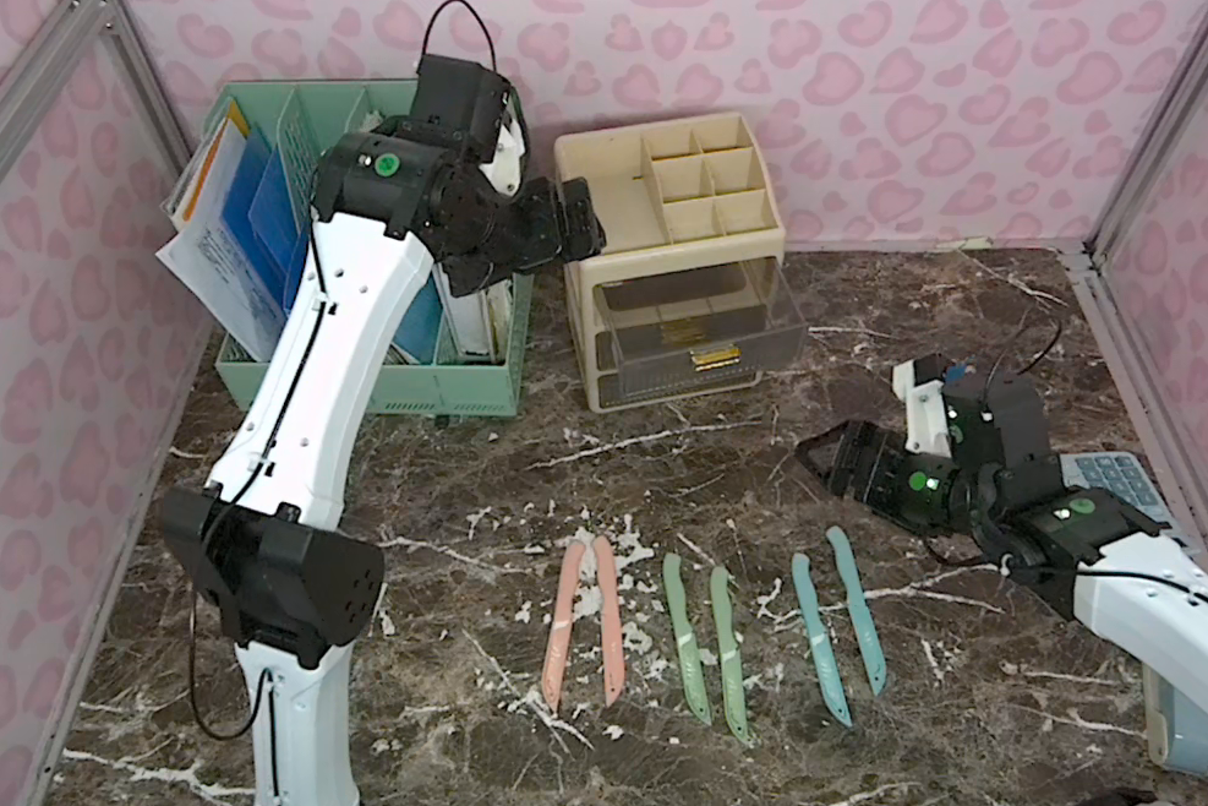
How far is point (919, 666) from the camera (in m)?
0.880
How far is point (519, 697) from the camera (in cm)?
86.7
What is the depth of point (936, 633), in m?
0.901
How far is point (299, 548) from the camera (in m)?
0.485
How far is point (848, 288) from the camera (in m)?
1.199
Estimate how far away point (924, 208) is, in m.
1.232
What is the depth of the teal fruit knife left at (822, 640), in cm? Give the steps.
Edge pixels: (799, 556), (844, 725)
Actual size: about 16.3 cm
Size in the image = sqrt((844 - 799)^2 + (725 - 556)^2) = 175 px
Focal length: about 920 px
Distance = focal length * actual size / size in the image = 920 * 16.3 / 175 = 85.7 cm
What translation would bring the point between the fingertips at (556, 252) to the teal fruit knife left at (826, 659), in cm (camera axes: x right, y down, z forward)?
25.6, 38.6, 6.1
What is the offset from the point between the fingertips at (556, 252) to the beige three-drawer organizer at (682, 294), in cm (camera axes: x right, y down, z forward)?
12.3, 3.2, 15.3
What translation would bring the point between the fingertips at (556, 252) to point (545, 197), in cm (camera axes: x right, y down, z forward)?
-0.2, -3.5, -10.3
